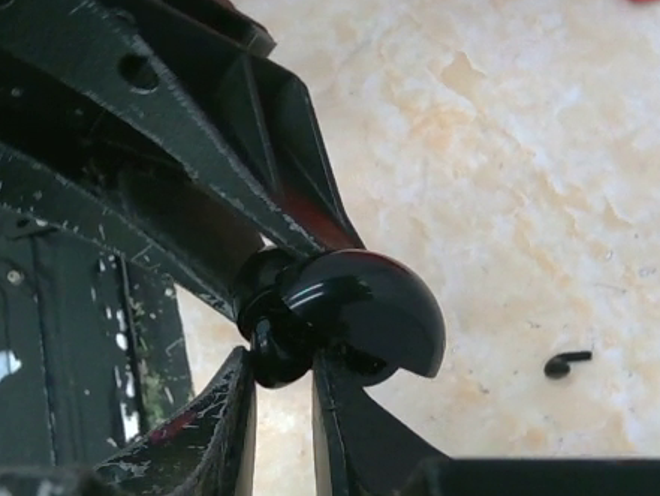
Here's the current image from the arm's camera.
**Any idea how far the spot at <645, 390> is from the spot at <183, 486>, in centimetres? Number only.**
37.6

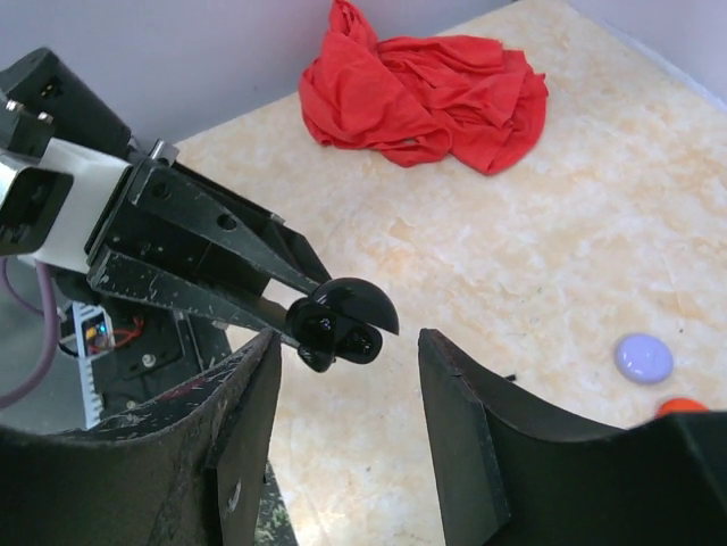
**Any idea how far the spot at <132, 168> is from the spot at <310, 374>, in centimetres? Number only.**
31.2

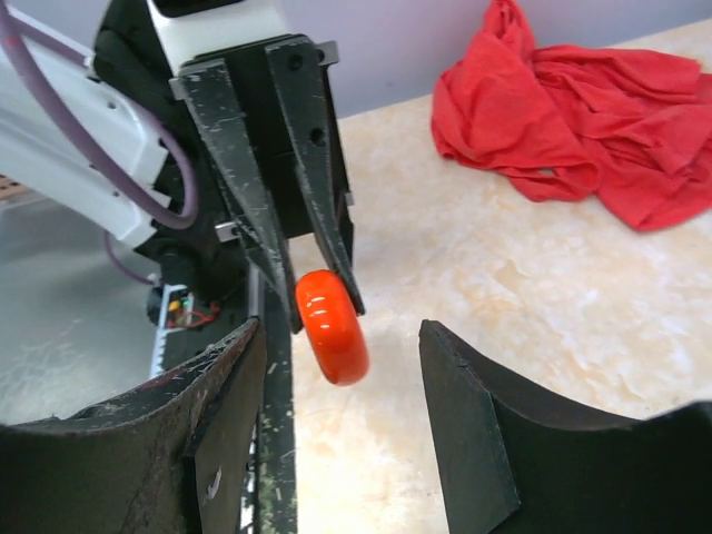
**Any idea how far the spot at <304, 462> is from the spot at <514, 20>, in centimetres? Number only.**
56.4

